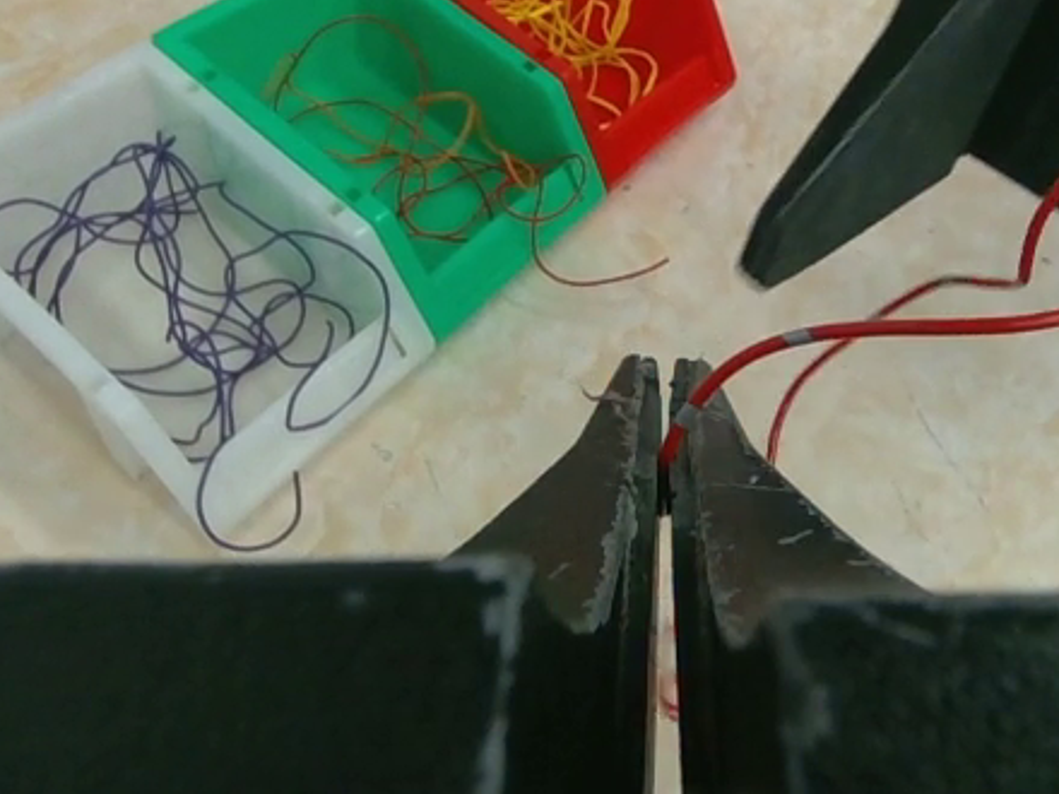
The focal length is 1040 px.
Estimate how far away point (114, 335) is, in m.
0.454
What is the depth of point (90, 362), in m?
0.369
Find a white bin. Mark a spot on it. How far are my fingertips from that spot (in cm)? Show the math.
Where the fingertips would meet: at (666, 386), depth ≈ 14.9 cm
White bin: at (135, 99), depth ≈ 45.3 cm
Forward = object depth − fingertip depth = 45.3 − 14.9 = 30.4 cm
Right of the fingertips ≈ -23.3 cm
Down from the fingertips ≈ -8.5 cm
Straight-line distance = √(forward² + right² + down²) = √(30.4² + (-23.3)² + (-8.5)²) = 39.2 cm
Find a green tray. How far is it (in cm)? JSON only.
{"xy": [234, 39], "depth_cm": 48.5}
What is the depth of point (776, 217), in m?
0.151
